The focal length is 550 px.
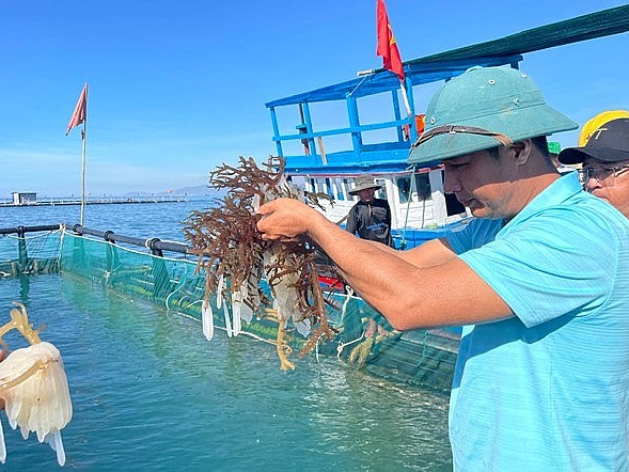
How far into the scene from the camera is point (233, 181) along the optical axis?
7.73 ft

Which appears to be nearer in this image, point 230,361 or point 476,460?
point 476,460

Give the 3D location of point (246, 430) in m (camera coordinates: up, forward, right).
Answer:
(-1.95, 5.50, -0.69)

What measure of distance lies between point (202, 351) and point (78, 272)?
8252 mm

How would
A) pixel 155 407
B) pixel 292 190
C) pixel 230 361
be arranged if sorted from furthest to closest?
pixel 230 361
pixel 155 407
pixel 292 190

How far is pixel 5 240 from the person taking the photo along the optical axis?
15.4 m

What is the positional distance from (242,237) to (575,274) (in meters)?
1.30

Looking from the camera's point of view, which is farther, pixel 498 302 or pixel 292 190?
pixel 292 190

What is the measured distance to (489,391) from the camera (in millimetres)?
1656

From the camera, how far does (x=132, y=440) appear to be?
214 inches

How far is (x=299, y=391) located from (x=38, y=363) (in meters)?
4.13

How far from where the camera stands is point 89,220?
59786mm

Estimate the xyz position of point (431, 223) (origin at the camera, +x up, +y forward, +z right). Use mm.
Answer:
(276, 12402, 2639)

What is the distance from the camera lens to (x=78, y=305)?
36.8ft

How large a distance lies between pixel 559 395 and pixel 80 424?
18.1 feet

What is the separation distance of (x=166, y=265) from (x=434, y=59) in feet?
22.1

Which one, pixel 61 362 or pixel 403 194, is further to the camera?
pixel 403 194

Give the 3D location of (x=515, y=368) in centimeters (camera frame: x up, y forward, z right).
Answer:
(-38, 158, 57)

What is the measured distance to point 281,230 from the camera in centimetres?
203

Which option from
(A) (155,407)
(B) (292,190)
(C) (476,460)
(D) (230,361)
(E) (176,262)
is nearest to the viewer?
(C) (476,460)

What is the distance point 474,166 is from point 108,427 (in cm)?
531

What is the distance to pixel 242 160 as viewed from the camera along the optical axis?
2.41 meters

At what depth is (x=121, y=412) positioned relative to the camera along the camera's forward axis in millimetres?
6040
